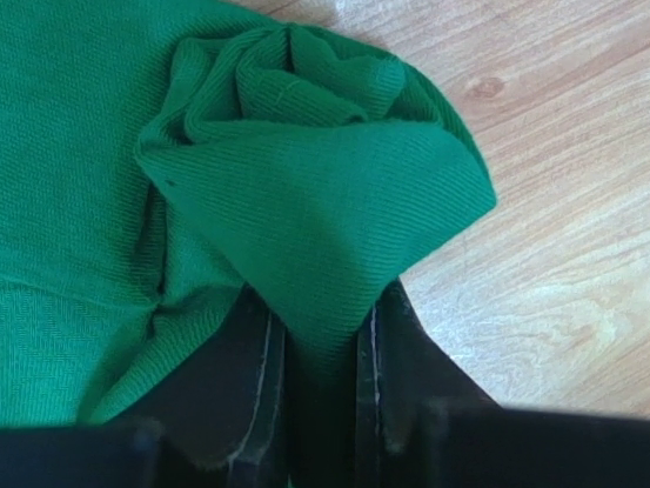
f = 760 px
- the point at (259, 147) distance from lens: 12.6 cm.
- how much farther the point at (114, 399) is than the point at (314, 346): 5.6 cm.
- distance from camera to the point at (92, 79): 14.0 cm.
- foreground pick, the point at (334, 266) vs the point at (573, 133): The point at (334, 266).
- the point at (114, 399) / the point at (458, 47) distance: 10.8 cm.
